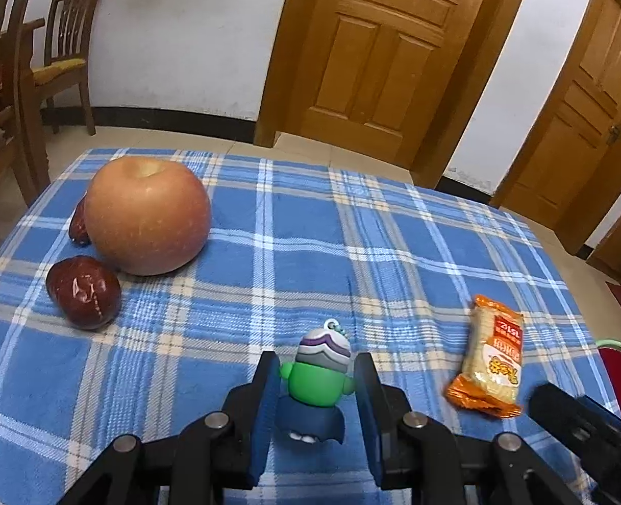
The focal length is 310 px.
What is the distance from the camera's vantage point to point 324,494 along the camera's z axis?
10.7 centimetres

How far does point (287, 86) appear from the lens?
1477mm

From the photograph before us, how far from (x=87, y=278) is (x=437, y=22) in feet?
5.742

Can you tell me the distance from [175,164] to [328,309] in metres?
0.123

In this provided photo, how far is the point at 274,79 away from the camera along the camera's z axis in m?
1.323

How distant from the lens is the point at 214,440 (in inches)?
2.51

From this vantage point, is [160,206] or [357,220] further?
[357,220]

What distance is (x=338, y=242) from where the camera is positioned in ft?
0.752

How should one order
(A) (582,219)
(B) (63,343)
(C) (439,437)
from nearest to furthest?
1. (C) (439,437)
2. (B) (63,343)
3. (A) (582,219)

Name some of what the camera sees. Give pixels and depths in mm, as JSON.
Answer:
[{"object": "big apple", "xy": [148, 216], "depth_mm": 142}]

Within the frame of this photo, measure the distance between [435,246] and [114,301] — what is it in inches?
9.50

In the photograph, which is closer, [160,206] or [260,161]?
[160,206]

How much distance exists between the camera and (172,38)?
114.1 cm

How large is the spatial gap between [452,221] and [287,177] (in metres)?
0.168

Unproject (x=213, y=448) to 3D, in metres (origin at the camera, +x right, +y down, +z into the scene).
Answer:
(-0.024, 0.046, 0.062)

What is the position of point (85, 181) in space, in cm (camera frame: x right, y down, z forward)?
(-20.1, -6.8, 22.5)

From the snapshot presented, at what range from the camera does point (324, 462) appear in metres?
0.119

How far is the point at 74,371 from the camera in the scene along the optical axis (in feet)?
0.384
